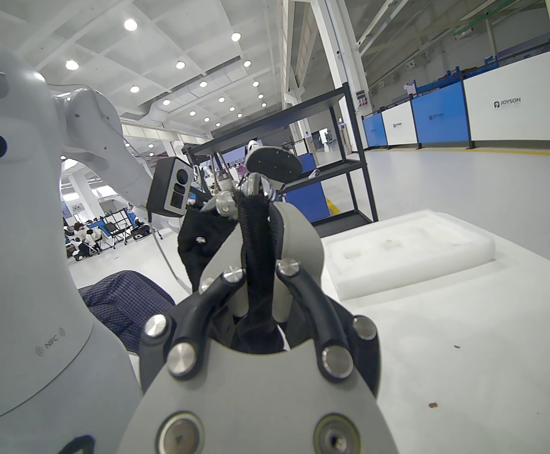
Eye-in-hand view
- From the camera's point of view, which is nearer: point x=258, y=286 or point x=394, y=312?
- Point x=258, y=286.
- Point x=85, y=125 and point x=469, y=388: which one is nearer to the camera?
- Point x=469, y=388.
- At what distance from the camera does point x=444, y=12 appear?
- 142.7 in.
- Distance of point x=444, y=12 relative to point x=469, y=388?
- 261.1 in.
